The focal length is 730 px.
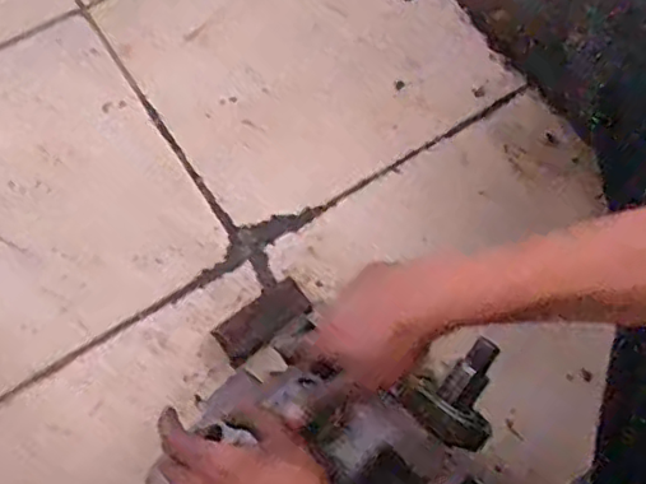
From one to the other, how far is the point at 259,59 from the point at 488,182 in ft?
1.044

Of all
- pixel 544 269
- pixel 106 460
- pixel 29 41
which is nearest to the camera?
pixel 544 269

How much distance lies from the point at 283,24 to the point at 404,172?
257 millimetres

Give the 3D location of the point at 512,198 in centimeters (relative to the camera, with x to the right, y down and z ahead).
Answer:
(21.2, -4.9, 81.0)

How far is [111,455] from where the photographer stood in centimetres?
71.9

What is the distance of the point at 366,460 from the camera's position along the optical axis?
0.495 meters

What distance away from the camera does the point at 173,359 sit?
750 millimetres

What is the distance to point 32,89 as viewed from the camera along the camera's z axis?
88.7cm

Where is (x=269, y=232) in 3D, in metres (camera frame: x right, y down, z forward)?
(-0.059, -0.011, 0.807)

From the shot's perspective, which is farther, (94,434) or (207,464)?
(94,434)

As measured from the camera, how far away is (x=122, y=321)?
30.55 inches

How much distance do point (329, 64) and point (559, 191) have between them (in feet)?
1.031

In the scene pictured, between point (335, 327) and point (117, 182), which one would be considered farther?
point (117, 182)

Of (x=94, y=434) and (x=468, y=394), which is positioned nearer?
(x=468, y=394)

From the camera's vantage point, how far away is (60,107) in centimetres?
87.5

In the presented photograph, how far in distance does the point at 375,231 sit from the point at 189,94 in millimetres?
286

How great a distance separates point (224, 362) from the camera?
0.744m

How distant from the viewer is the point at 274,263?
0.790 metres

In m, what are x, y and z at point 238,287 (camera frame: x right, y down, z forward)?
(-0.089, 0.048, 0.781)

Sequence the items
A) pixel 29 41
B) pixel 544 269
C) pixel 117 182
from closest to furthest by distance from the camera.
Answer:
pixel 544 269 < pixel 117 182 < pixel 29 41

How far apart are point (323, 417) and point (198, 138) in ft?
1.501

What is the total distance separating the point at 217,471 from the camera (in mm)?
467

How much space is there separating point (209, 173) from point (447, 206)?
0.279 m
